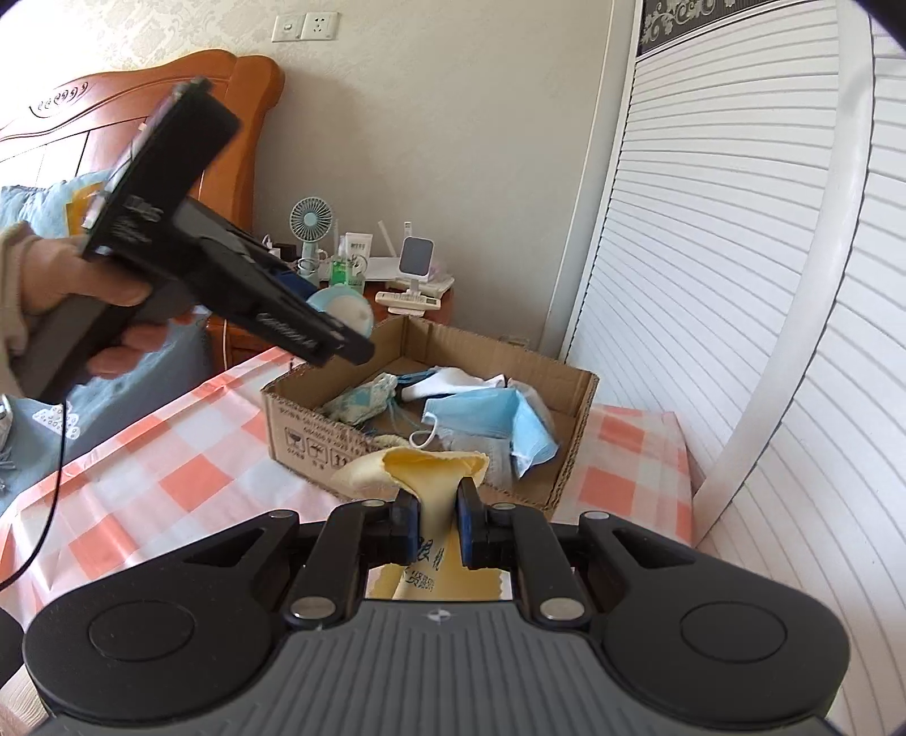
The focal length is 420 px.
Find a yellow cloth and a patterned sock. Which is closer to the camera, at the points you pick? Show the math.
Yellow cloth: pixel (436, 470), depth ≈ 13.8 cm
Patterned sock: pixel (363, 398), depth ≈ 40.9 cm
Comparison: 13.8 < 40.9
Closer: yellow cloth
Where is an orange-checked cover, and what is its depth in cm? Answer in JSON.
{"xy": [170, 453], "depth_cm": 35.8}
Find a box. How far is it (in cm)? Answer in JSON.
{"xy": [306, 436], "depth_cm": 33.3}
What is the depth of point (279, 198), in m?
0.996
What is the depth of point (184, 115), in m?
0.107
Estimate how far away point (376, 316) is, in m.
0.844
